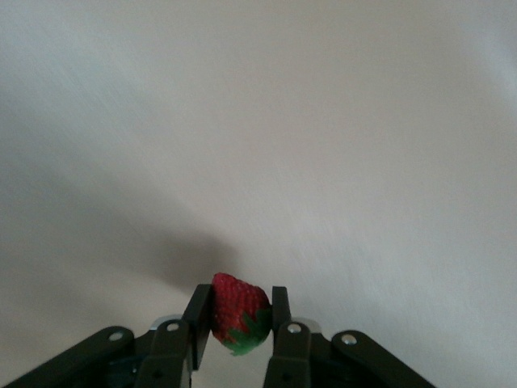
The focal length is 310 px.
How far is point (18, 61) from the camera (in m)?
0.17
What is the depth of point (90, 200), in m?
0.18
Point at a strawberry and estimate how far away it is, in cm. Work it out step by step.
Pixel: (236, 311)
Opposite edges: (241, 355), (242, 281)
Apparent size = sqrt((242 - 241)**2 + (355 - 281)**2) = 74 px
Physical size ~ 3.2 cm
Depth = focal length * physical size / apparent size = 310 * 3.2 / 74 = 13.4 cm
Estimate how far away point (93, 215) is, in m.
0.18
